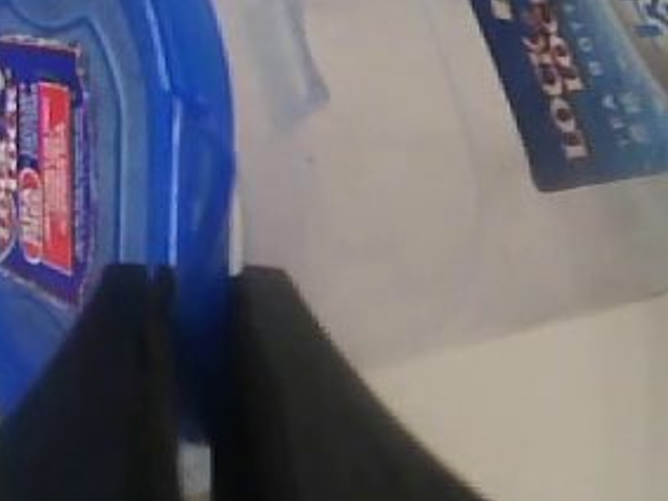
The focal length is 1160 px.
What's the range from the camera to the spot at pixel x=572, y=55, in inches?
~7.1 inches
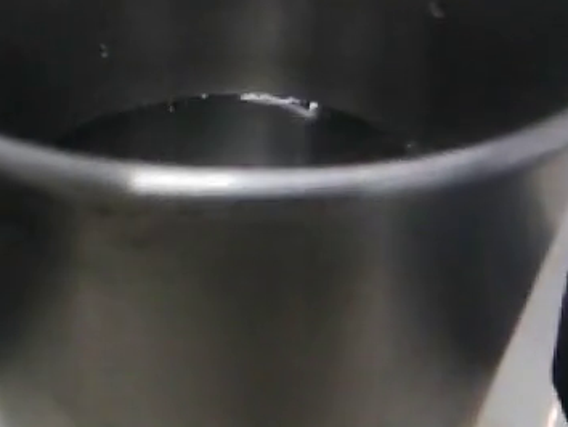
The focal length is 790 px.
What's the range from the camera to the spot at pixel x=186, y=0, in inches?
~5.0 inches
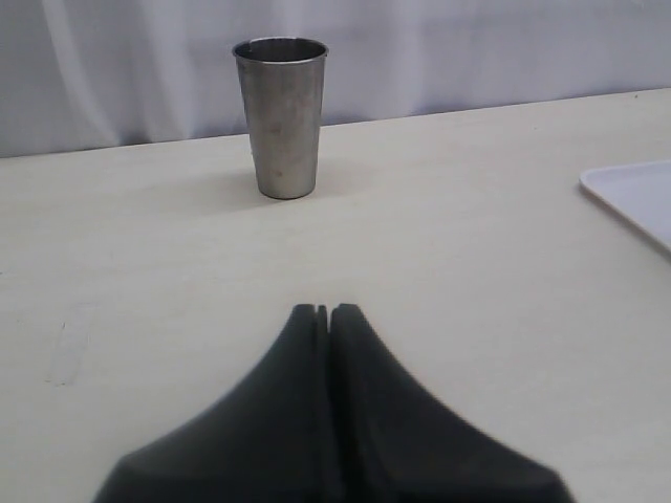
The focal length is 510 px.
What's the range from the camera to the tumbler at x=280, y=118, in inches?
~18.5 inches
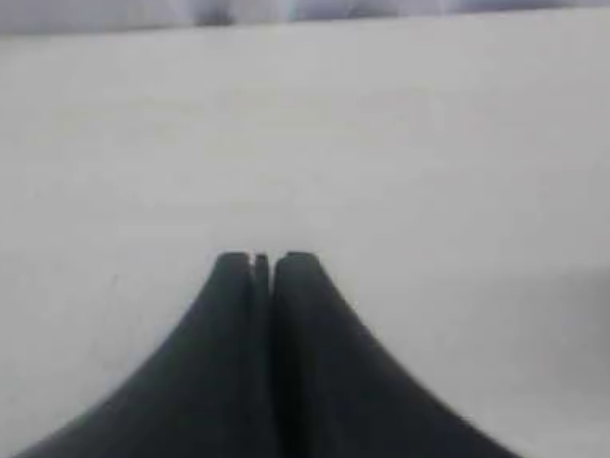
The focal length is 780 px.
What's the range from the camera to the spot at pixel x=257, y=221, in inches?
~17.5 inches
